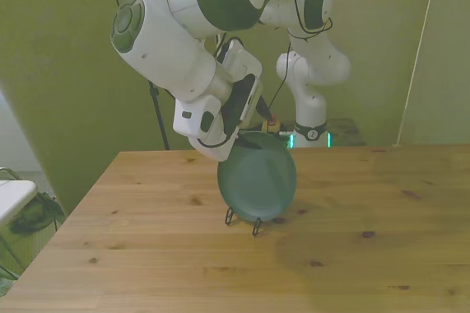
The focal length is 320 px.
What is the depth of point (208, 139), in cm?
52.9
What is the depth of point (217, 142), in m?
0.555
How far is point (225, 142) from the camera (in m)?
0.570
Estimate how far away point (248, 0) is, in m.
0.406
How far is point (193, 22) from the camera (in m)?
0.438
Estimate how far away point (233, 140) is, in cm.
59.5
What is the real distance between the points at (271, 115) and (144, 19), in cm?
33.3
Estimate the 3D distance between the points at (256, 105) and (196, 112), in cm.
16.5
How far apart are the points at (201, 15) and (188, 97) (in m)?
0.115
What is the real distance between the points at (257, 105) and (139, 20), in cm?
28.8
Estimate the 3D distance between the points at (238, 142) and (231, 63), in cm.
14.4
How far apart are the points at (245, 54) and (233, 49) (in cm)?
2.3
